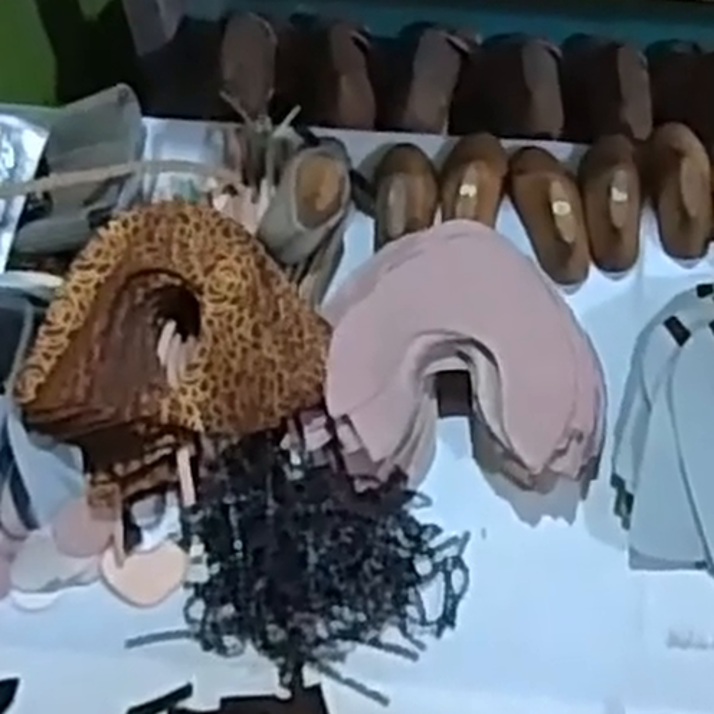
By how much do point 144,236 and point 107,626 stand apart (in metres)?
0.26

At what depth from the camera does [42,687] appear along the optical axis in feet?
2.43

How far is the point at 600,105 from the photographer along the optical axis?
105.5cm

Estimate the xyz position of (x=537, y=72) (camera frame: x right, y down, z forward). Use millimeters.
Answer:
(172, -272, 1068)

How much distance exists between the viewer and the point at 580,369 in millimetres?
774

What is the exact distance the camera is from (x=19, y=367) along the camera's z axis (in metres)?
0.79

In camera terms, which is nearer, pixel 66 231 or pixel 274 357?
pixel 274 357

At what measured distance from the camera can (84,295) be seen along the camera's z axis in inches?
31.36

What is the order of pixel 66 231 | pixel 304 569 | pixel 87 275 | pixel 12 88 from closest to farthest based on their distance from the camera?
pixel 304 569 → pixel 87 275 → pixel 66 231 → pixel 12 88

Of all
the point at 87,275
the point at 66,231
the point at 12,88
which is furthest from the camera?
the point at 12,88

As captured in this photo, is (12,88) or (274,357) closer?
(274,357)

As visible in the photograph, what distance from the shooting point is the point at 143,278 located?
80.6 centimetres

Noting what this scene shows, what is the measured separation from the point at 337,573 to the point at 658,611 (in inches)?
7.92

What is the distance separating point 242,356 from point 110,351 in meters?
0.09

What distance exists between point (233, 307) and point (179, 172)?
22.2 cm

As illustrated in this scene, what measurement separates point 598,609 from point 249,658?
21.6 cm

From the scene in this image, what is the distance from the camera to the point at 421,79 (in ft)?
3.49

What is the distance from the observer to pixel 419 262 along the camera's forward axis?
0.82 meters

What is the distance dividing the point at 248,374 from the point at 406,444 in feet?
0.38

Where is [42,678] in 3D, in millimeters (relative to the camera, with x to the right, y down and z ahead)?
(-184, 187, 744)

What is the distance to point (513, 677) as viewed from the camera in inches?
28.57

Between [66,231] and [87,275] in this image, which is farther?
[66,231]

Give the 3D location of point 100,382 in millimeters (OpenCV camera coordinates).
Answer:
(-161, 13, 764)
